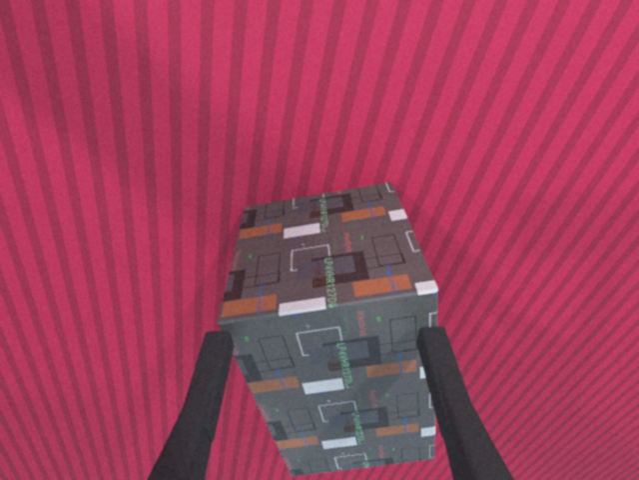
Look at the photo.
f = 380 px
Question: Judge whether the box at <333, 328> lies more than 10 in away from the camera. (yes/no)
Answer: No.

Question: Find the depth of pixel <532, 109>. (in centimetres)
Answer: 19.5 cm.

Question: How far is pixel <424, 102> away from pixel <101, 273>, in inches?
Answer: 8.8 in

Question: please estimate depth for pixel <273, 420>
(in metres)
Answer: The camera is 0.190 m from pixel <273, 420>.

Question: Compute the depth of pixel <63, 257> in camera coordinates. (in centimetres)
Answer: Looks like 23.7 cm.

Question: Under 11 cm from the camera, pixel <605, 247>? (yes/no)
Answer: No.

